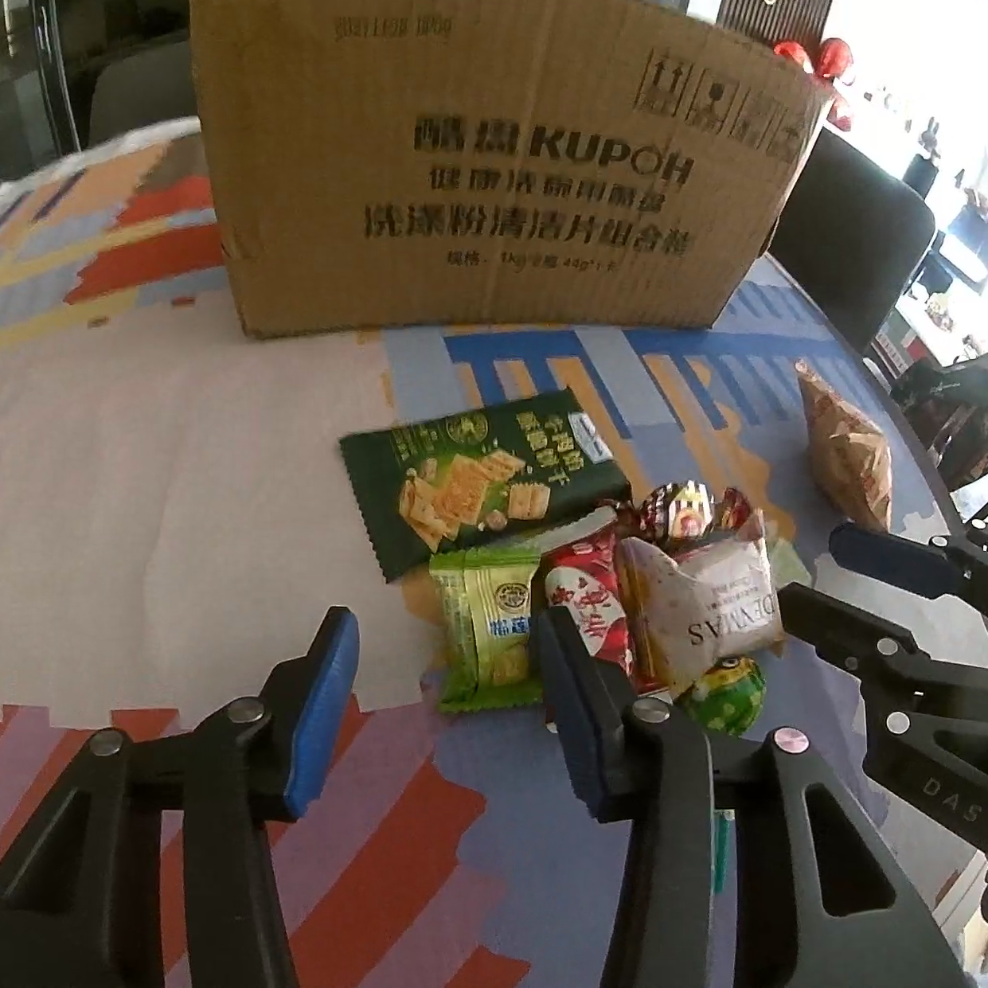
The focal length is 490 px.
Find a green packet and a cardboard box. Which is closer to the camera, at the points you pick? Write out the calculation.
Green packet: pixel (478, 475), depth ≈ 15.2 cm
Cardboard box: pixel (430, 141), depth ≈ 12.4 cm
Comparison: 12.4 < 15.2
Closer to the camera: cardboard box
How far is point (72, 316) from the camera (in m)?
0.196
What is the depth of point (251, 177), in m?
0.122
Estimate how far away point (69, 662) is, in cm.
11.5
